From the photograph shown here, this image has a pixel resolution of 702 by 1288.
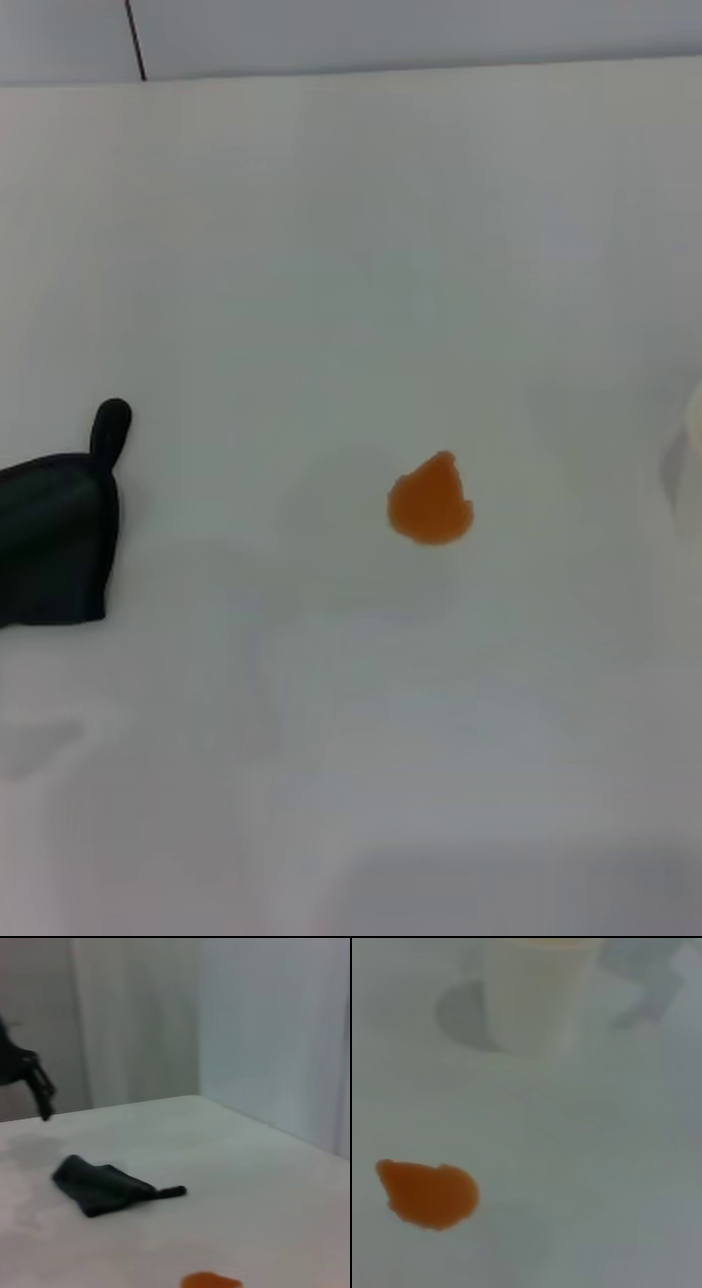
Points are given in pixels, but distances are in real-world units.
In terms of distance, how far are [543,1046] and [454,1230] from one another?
0.141 meters

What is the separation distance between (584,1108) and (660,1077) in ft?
0.186

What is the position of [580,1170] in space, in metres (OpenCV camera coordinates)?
(0.027, 0.030, 0.424)

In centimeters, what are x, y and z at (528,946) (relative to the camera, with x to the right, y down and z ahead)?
(0.1, -8.4, 41.7)

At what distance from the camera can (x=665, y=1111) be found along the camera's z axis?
1.529ft

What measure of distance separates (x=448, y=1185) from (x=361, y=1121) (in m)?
0.062

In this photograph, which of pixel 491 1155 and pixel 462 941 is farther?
pixel 462 941

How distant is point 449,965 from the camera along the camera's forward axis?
0.545m

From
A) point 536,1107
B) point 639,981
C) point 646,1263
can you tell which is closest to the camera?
point 646,1263

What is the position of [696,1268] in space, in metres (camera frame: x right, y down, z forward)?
(0.079, 0.073, 0.387)

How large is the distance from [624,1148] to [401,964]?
8.02 inches

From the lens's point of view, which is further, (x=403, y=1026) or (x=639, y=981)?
(x=639, y=981)

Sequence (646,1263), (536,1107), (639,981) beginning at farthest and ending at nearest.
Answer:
(639,981) > (536,1107) > (646,1263)

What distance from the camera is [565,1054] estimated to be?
1.613 feet

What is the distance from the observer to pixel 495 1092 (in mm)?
459

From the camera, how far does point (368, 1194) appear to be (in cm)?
39.3

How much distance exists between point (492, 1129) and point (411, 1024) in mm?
99

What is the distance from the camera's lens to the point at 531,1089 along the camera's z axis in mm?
465

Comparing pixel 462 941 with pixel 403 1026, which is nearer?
pixel 403 1026

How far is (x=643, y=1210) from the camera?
0.410 m

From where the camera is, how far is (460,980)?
0.534 meters

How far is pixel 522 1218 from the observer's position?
39.5cm

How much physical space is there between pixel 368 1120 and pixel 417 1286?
0.108 metres
